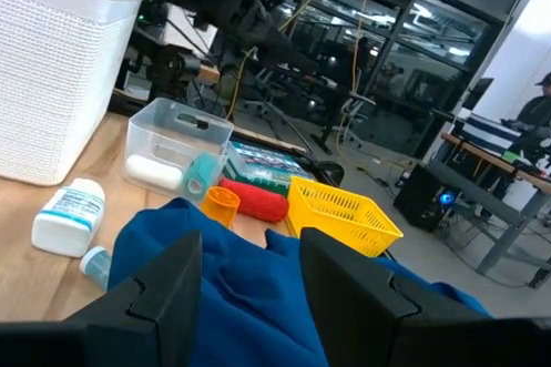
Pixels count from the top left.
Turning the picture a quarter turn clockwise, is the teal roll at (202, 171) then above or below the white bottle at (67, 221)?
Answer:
Below.
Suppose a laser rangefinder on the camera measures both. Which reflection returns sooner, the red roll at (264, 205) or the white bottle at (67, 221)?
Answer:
The white bottle.
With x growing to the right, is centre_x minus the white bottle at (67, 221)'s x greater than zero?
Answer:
Yes.
